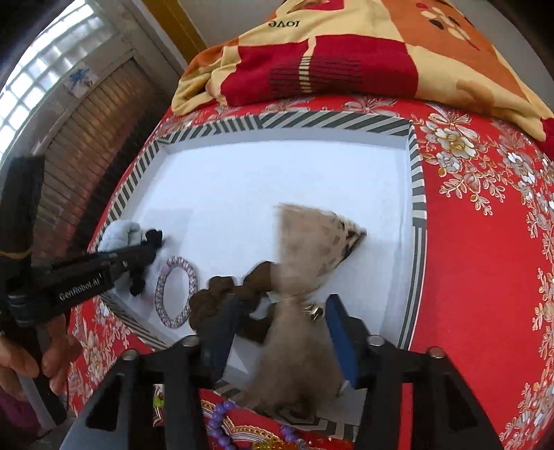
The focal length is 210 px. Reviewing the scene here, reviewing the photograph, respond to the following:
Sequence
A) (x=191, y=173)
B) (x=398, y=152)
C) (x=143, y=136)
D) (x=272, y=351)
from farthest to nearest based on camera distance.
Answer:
(x=143, y=136) → (x=191, y=173) → (x=398, y=152) → (x=272, y=351)

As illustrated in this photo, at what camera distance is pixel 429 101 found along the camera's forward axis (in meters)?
0.18

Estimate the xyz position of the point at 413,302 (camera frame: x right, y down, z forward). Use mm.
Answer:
(71, 30, 94)

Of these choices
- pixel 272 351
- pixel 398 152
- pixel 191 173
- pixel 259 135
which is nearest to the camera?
pixel 272 351

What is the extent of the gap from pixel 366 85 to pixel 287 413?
1.044 ft

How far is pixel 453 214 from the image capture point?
0.424 ft

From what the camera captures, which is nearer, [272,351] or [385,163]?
[272,351]

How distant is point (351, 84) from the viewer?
0.19m

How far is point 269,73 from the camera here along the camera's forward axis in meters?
0.22

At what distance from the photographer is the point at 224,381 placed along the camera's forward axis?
11.7 cm

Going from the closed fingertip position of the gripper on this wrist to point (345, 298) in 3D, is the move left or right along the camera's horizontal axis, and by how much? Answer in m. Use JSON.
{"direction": "right", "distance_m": 0.043}

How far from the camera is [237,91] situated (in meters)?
0.25

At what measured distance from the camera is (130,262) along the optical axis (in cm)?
15.6

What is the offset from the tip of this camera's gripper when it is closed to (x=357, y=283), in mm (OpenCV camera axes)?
(52, -11, 6)

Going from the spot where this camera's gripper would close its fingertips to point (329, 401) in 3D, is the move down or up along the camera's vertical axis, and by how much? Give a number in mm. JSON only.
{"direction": "down", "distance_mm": 61}

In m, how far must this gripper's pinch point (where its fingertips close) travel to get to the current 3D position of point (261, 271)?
0.03

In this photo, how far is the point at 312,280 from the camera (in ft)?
0.39

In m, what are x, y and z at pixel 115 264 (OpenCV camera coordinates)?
(-0.132, 0.016, 0.136)

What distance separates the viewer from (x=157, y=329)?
0.17 metres

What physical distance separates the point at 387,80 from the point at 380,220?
0.610 ft

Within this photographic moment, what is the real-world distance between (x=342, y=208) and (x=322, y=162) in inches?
2.10

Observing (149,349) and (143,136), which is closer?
(149,349)

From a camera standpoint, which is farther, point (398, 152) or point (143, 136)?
point (143, 136)

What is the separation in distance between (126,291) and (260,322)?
183 mm

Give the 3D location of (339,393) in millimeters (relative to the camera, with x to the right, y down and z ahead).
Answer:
(39, 94, 108)

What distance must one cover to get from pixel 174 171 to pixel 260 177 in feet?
0.46
